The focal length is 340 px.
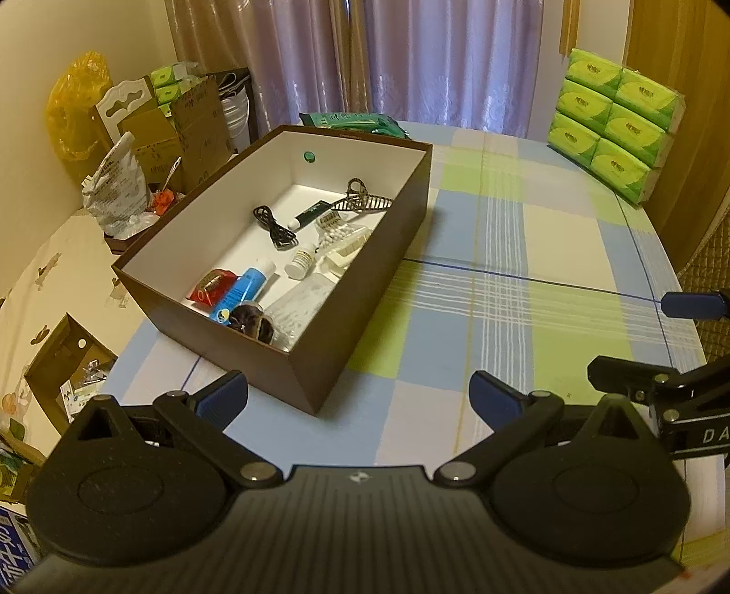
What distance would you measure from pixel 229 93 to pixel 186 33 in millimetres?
647

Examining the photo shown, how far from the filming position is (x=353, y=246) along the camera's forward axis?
41.9 centimetres

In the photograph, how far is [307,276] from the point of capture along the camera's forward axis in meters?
0.435

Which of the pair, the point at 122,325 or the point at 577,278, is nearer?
the point at 577,278

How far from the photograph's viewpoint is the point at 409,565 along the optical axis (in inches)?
1.47

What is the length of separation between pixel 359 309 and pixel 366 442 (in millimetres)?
129

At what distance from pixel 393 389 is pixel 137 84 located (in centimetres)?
164.1

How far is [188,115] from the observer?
1.024m

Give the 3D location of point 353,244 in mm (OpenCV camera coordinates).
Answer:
(-6, -57, 419)

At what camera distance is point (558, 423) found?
0.078 m

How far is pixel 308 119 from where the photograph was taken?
0.675 metres

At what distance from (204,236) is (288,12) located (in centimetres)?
143.2

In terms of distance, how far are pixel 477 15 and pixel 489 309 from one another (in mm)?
1399

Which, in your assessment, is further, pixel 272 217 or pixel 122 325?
pixel 122 325

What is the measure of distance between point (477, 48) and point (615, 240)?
3.960ft

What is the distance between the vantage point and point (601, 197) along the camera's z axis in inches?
20.75

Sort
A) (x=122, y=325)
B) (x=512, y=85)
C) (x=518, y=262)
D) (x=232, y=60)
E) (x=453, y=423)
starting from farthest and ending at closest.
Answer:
(x=232, y=60) > (x=512, y=85) > (x=122, y=325) > (x=518, y=262) > (x=453, y=423)

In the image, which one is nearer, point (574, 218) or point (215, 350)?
point (215, 350)

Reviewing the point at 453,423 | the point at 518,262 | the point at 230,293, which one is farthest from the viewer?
the point at 518,262

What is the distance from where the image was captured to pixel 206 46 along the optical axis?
1.392 m

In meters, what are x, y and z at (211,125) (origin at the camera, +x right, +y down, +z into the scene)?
(-0.616, -0.690, 1.209)

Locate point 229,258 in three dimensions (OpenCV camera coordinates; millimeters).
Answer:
(-185, -45, 464)

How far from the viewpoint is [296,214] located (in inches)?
20.43
